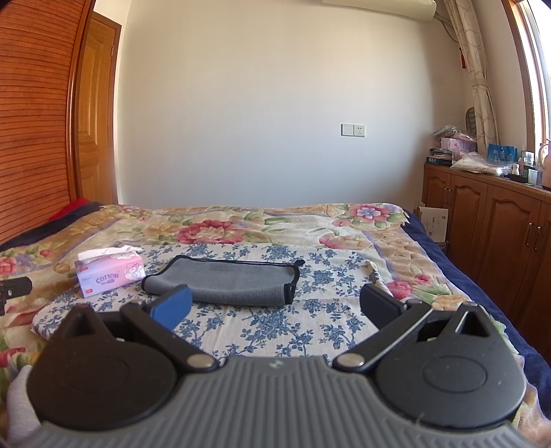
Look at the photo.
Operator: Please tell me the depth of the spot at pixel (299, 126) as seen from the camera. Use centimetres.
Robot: 169.0 centimetres from the camera.
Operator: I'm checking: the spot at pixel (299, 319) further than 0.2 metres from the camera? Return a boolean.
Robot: true
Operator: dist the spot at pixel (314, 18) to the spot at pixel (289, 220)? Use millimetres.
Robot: Roughly 1588 millimetres in a straight line.
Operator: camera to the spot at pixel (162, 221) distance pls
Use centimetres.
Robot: The spot at pixel (162, 221) sits about 100.1 centimetres away.
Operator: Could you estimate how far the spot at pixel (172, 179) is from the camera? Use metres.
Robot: The depth is 1.870 metres.
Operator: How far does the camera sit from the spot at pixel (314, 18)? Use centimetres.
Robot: It's about 141.2 centimetres away.
